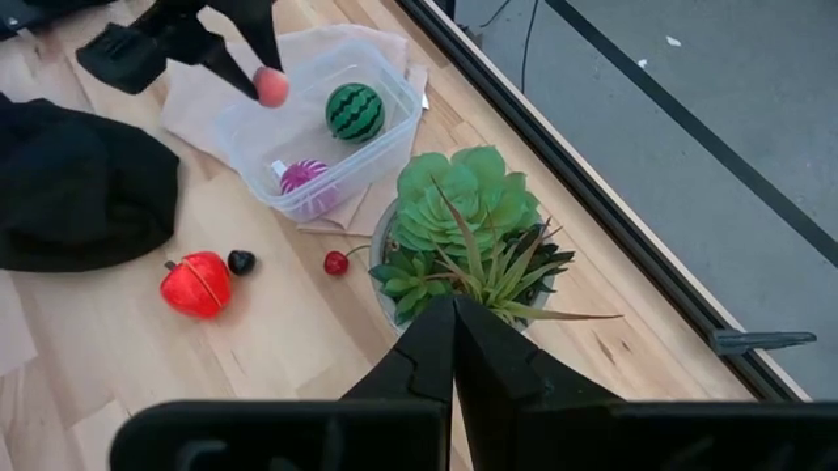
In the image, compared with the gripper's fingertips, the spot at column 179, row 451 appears lower.
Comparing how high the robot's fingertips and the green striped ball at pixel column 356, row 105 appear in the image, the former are lower.
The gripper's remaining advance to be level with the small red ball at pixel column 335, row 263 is 27.8 cm.
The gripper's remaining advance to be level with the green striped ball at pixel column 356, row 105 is 34.0 cm.
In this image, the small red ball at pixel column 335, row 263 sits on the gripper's left.
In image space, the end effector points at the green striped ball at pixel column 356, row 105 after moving up.
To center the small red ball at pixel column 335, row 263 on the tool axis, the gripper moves 8.9 cm left and 10.8 cm down.
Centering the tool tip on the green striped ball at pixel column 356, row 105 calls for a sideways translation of 7.0 cm left.
